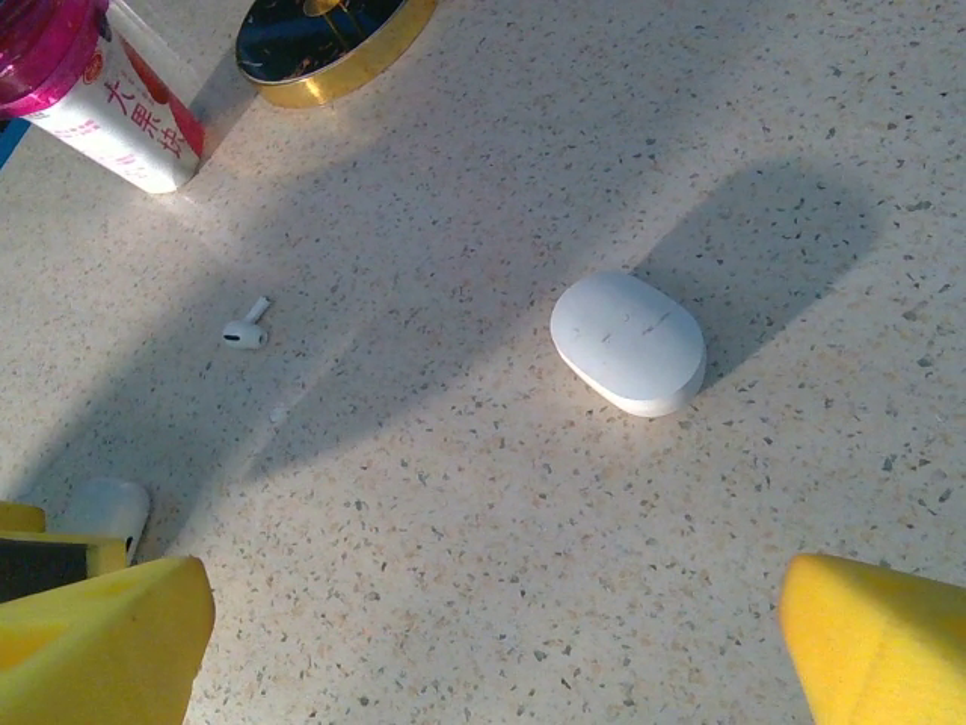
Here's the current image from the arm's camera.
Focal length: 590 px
To slide the white pebble-shaped case seen at (630, 343) toward the centre of the photo, which side of it should you push on, right or left?
Right
On which side of the pink-capped drink bottle seen at (130, 98), right or left as the camera sees it, should a brace go so it doesn't tip when the gripper pulls it sideways?
Right
